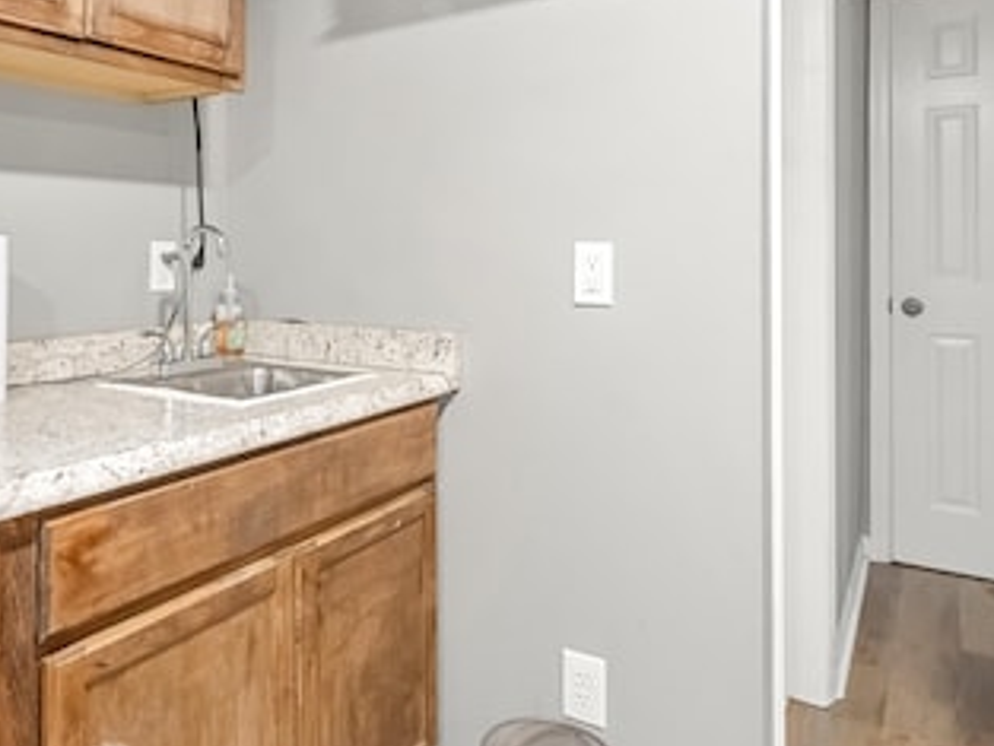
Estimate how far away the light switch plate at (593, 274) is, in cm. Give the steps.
Edges: (594, 240), (594, 308)
Actual size ≈ 13.4 cm
Apparent size = 308 - 240 = 68 px
Focal length ≈ 860 px
Distance = focal length × actual size / apparent size = 860 × 13.4 / 68 = 169.5 cm
